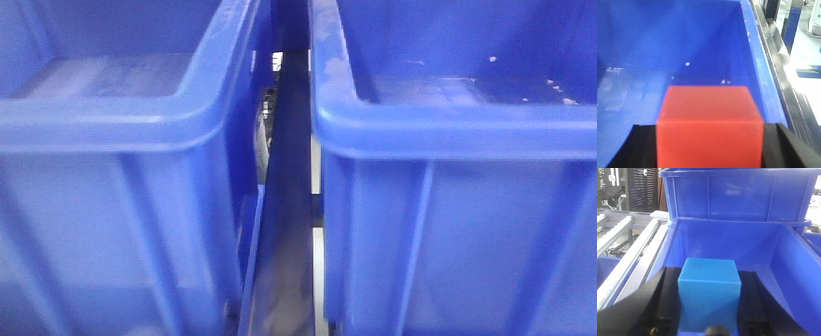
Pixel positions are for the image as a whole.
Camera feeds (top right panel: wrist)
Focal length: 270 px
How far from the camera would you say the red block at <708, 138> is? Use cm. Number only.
8.5

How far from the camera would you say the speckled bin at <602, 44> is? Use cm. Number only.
52.8

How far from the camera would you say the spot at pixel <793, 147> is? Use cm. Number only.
8.9

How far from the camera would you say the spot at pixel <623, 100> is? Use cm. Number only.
49.4

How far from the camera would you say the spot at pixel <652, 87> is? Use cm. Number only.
52.6

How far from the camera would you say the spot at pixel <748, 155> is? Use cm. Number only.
9.0

